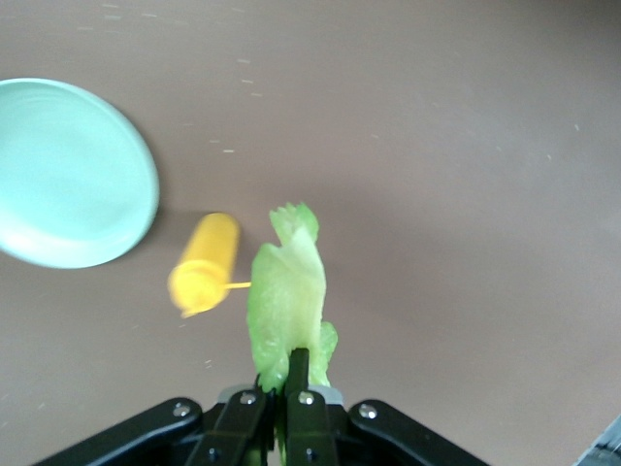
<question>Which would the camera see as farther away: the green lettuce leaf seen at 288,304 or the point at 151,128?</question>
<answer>The point at 151,128 is deeper.</answer>
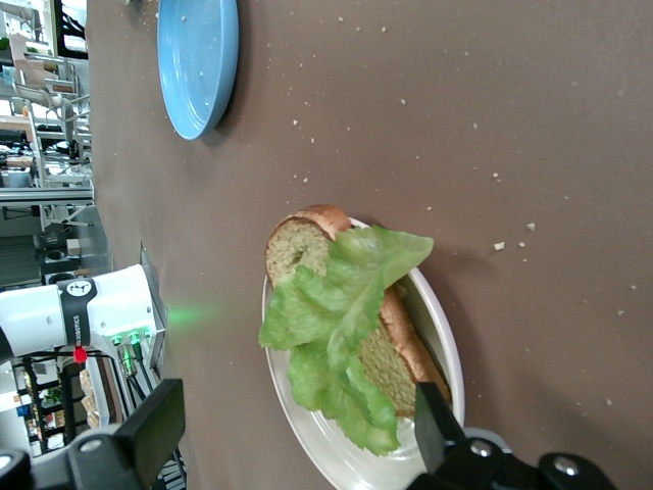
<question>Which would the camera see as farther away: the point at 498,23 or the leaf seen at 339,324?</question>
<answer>The leaf seen at 339,324 is deeper.</answer>
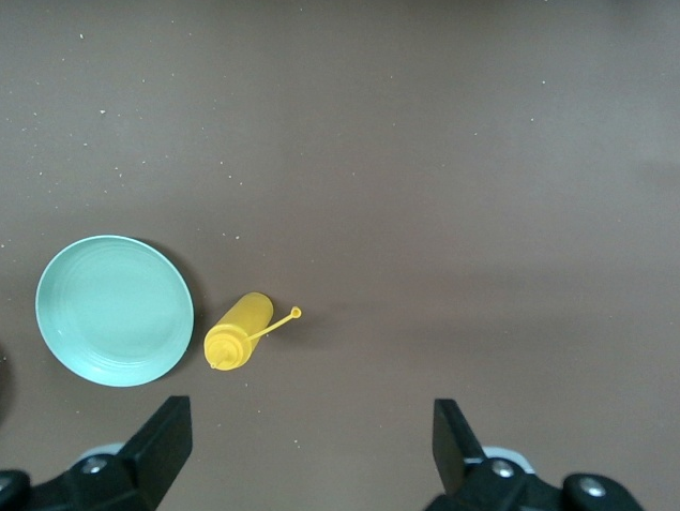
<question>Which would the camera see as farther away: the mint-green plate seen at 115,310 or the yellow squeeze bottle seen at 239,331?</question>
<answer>The mint-green plate is deeper.</answer>
